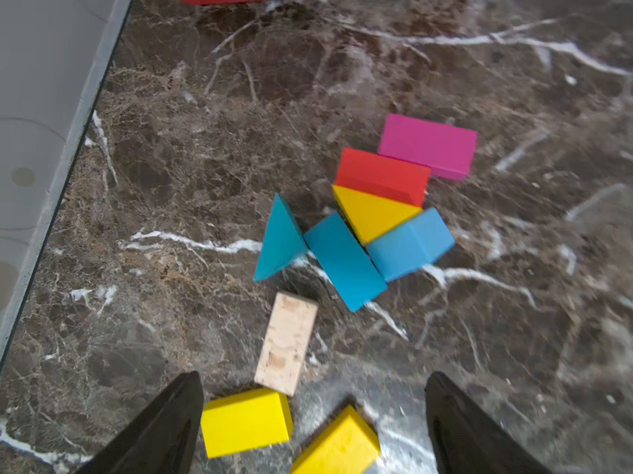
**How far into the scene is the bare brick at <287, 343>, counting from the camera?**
approx. 18.1 cm

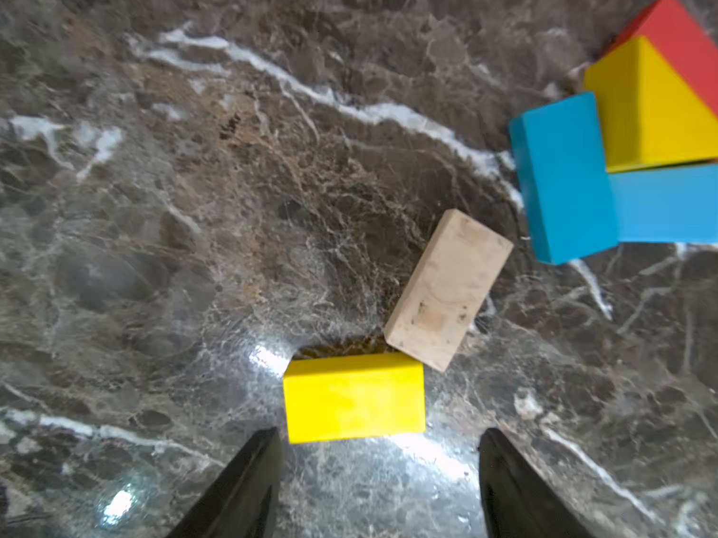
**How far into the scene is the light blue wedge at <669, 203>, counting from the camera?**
approx. 12.2 cm

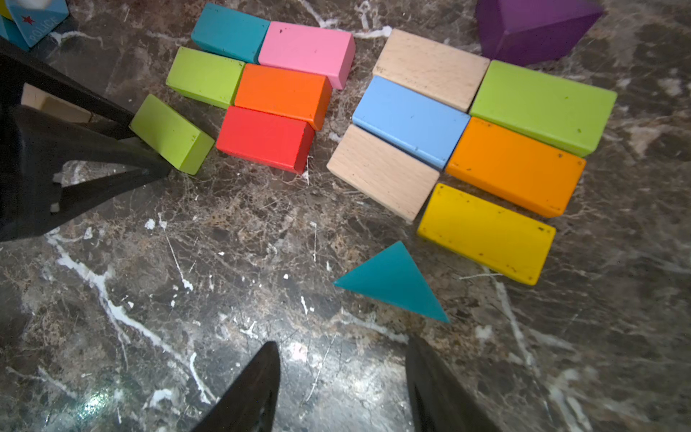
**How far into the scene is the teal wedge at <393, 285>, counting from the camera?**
approx. 11.5 cm

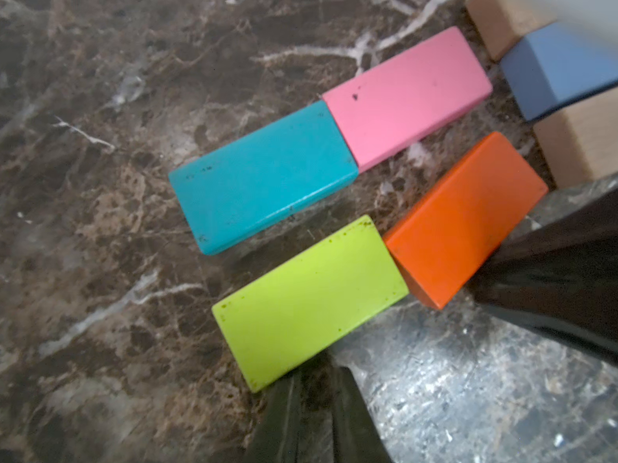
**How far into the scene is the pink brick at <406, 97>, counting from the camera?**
approx. 9.7 cm

